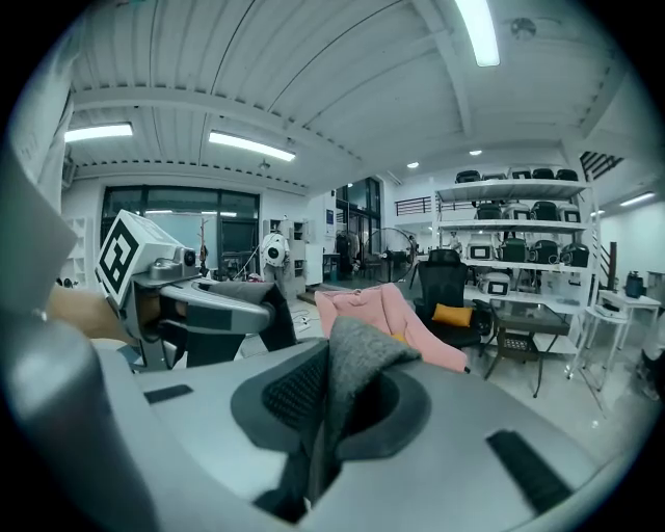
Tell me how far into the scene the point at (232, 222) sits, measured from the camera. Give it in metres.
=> About 3.32 metres
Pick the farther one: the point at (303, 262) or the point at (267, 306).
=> The point at (303, 262)
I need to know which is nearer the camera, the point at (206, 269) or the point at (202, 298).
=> The point at (202, 298)
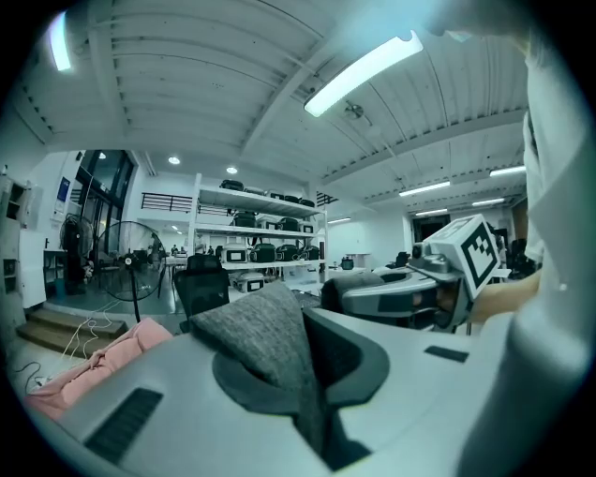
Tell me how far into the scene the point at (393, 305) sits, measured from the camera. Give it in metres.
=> About 0.12 metres
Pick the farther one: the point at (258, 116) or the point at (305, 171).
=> The point at (305, 171)
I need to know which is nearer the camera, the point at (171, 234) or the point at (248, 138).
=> The point at (248, 138)
